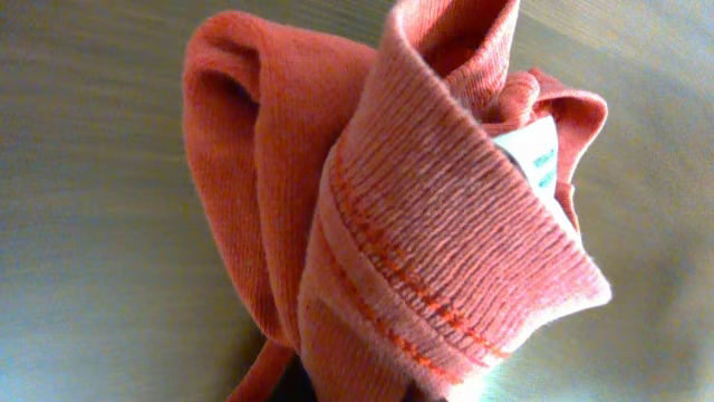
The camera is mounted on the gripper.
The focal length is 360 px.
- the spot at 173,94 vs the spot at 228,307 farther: The spot at 228,307
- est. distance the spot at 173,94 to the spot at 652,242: 340 mm
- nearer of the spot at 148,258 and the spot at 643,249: The spot at 148,258
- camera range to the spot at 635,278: 281 mm
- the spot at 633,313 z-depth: 289 mm
